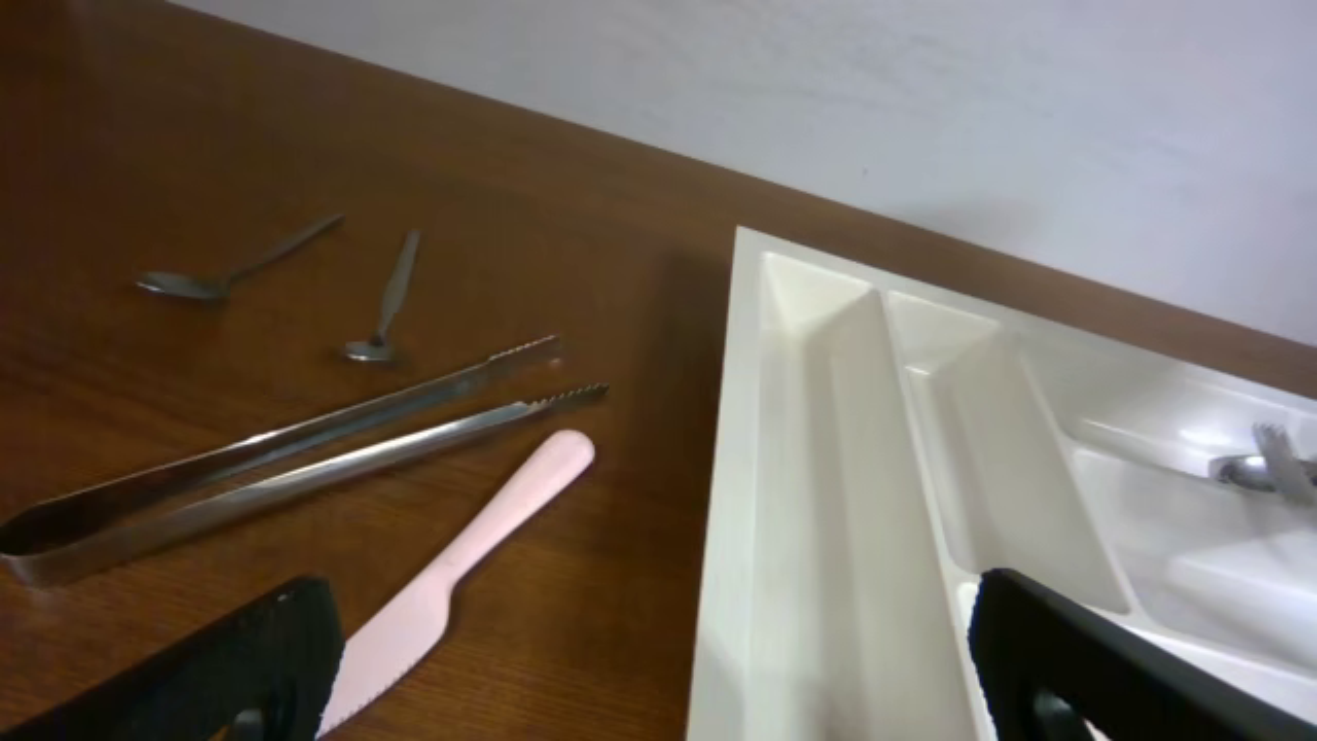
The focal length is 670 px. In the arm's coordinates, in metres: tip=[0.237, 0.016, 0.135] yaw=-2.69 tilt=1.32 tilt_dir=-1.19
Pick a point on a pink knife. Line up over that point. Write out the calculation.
Pink knife: at (396, 639)
Spot straight below the gripper: below the picture
Error right in the picture ≈ -0.053 m
Error up in the picture ≈ 0.060 m
Picture right, in the arm's axes = (cos(yaw), sin(yaw)) = (cos(-2.69), sin(-2.69)) = (-0.900, -0.436)
Picture up, in the arm's axes = (-sin(yaw), cos(yaw)) = (0.436, -0.900)
Move = error right × picture right + error up × picture up = -0.053 × (-0.900, -0.436) + 0.060 × (0.436, -0.900) = (0.074, -0.031) m
Target = tip + move = (0.237, 0.016) + (0.074, -0.031) = (0.311, -0.015) m
Distance to move = √(0.074² + (-0.031)²) = 0.080 m
Already lined up (within 0.02 m)? 0.080 ≥ 0.02, so no
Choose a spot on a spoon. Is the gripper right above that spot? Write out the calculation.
Spoon: at (208, 289)
Spot straight below the gripper: below the picture
Error right in the picture ≈ -0.191 m
Error up in the picture ≈ 0.224 m
Picture right, in the arm's axes = (cos(yaw), sin(yaw)) = (cos(-2.69), sin(-2.69)) = (-0.900, -0.436)
Picture up, in the arm's axes = (-sin(yaw), cos(yaw)) = (0.436, -0.900)
Move = error right × picture right + error up × picture up = -0.191 × (-0.900, -0.436) + 0.224 × (0.436, -0.900) = (0.270, -0.118) m
Target = tip + move = (0.237, 0.016) + (0.270, -0.118) = (0.507, -0.102) m
Distance to move = √(0.270² + (-0.118)²) = 0.295 m
Lined up (within 0.02 m)? 0.295 ≥ 0.02, so no
